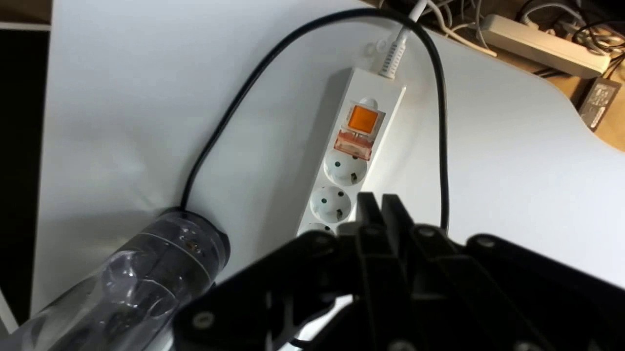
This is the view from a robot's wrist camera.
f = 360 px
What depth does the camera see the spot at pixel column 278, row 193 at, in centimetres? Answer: about 40 centimetres
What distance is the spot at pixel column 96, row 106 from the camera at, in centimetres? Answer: about 40 centimetres
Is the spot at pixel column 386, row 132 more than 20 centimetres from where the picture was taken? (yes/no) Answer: yes
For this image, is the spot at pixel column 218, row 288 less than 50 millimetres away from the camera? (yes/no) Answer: no
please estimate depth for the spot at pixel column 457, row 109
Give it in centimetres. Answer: about 34 centimetres
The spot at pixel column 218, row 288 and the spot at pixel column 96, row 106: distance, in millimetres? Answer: about 394 millimetres
